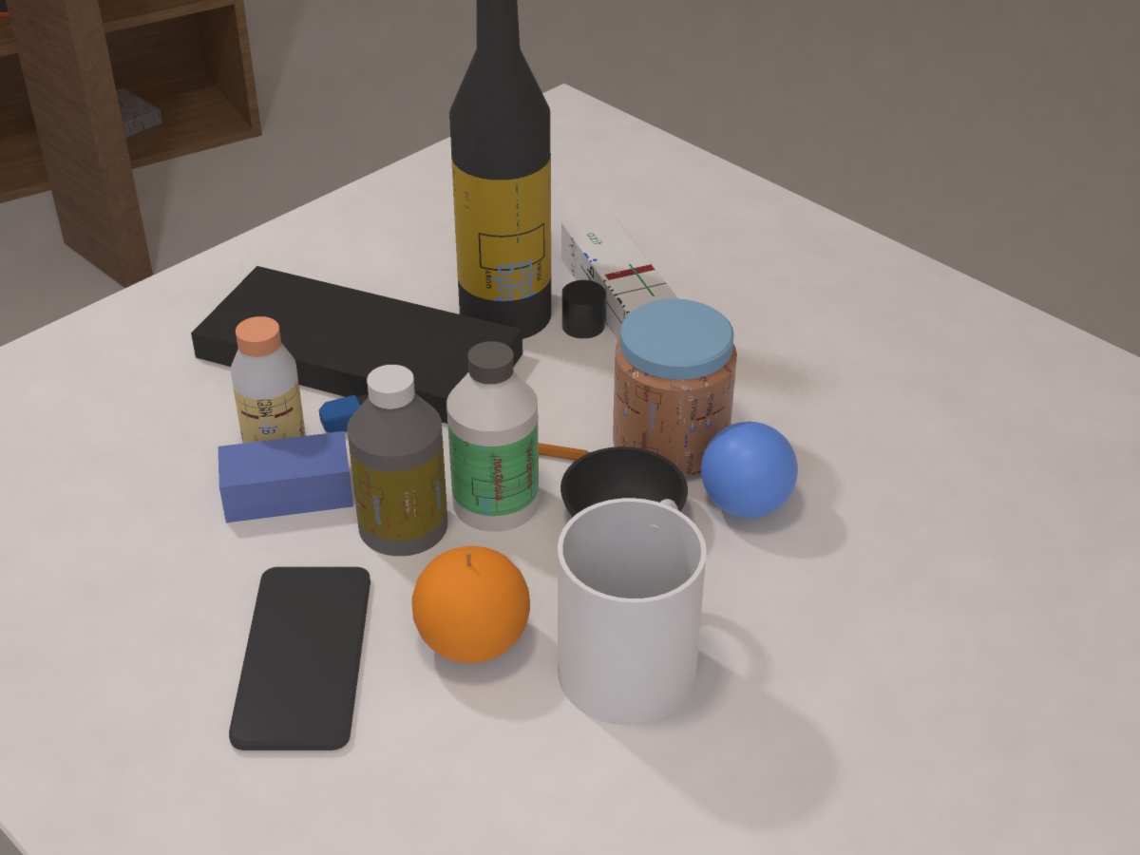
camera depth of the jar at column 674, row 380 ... 107.5cm
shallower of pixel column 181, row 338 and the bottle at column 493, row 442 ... the bottle at column 493, row 442
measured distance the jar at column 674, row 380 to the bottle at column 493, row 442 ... 13.5cm
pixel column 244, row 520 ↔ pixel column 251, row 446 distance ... 5.3cm
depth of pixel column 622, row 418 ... 111.8cm
